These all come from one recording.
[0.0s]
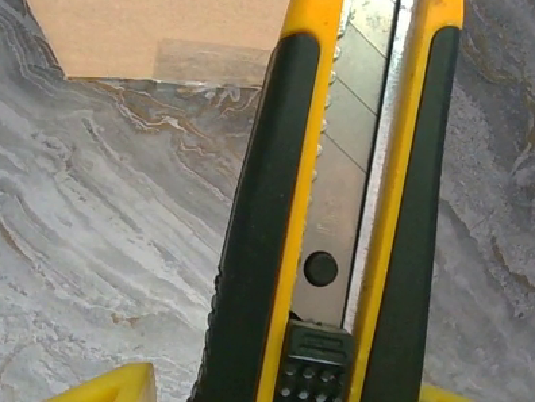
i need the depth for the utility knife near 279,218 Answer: Around 74 millimeters
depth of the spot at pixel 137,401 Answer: Around 74 millimeters
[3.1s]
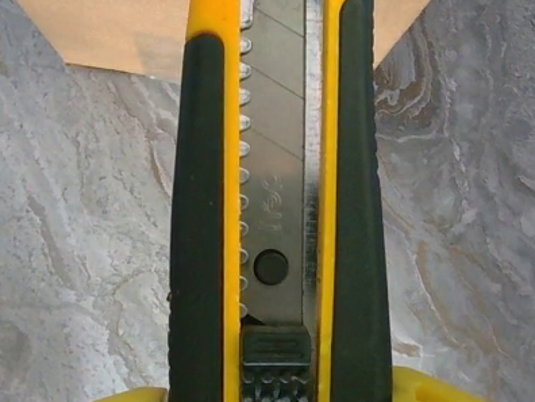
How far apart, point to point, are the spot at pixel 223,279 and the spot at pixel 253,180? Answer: Around 18 millimeters
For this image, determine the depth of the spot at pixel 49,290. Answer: Around 234 millimeters
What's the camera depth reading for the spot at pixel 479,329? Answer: Around 252 millimeters
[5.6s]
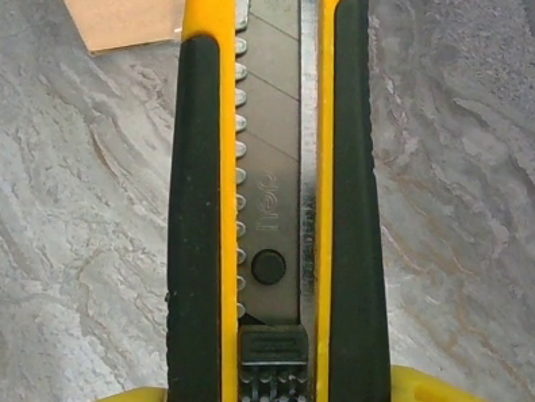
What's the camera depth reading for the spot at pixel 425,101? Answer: Around 266 millimeters
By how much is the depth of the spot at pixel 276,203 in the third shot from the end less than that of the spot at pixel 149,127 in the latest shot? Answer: 177 millimeters
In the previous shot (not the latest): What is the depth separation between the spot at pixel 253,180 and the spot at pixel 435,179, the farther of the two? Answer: Around 175 millimeters
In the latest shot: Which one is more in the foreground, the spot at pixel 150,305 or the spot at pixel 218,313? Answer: The spot at pixel 218,313
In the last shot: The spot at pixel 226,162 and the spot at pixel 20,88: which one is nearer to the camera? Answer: The spot at pixel 226,162
